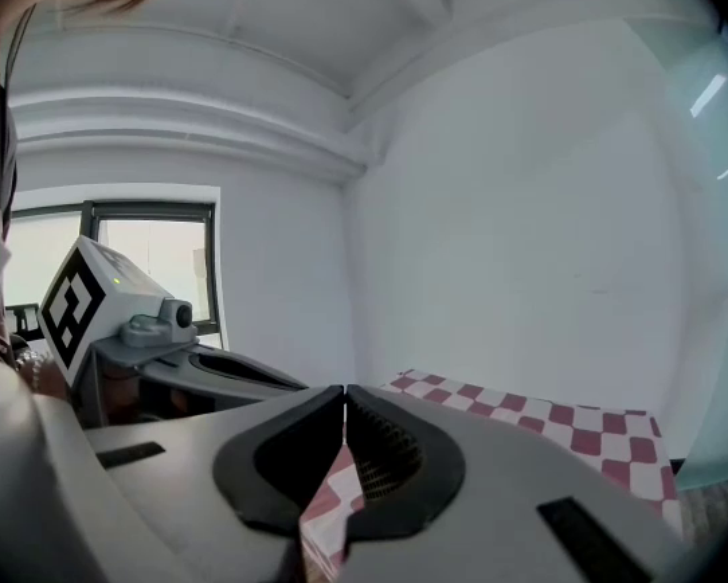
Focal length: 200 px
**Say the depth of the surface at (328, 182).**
Maybe 163 cm.

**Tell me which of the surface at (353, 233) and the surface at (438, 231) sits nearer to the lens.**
The closer one is the surface at (438, 231).

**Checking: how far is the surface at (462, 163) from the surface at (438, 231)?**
Looks like 44 cm.

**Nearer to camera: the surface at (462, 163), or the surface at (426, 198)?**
Should be the surface at (462, 163).

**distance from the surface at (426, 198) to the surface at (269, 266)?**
113 cm

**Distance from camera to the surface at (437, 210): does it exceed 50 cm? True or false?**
true

